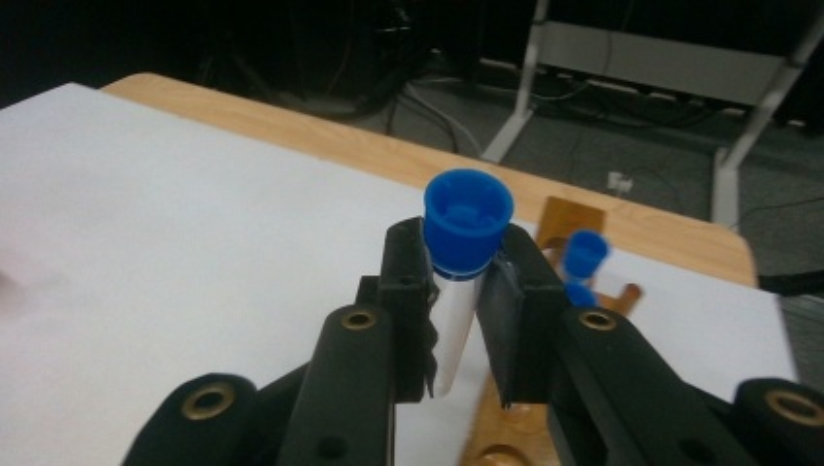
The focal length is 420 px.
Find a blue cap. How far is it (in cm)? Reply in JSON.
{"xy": [467, 199], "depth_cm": 7.3}
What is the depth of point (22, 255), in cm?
33.4
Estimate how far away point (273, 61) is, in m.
1.57
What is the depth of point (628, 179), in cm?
145.8
